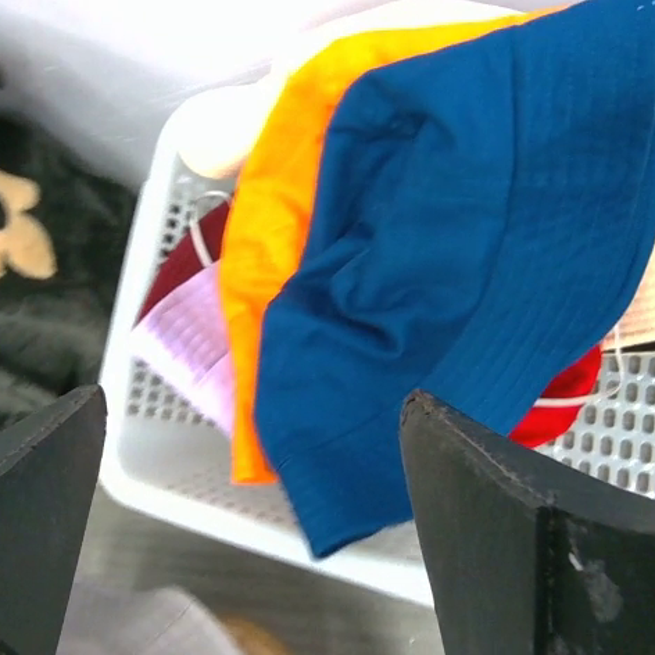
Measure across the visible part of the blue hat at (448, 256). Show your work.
Real span ~ 15.5 cm
Edges: (314, 211), (620, 315)
Span in the image = sqrt((620 - 314)**2 + (315 - 211)**2) = 323 px
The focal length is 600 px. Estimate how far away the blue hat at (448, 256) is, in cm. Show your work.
Distance from the camera = focal length * real span / span in the image = 600 * 15.5 / 323 = 28.8 cm
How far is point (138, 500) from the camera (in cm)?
35.0
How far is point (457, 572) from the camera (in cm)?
10.7
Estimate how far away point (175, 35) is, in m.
0.354
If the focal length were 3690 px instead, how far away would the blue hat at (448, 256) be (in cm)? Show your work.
Distance from the camera = focal length * real span / span in the image = 3690 * 15.5 / 323 = 177.1 cm
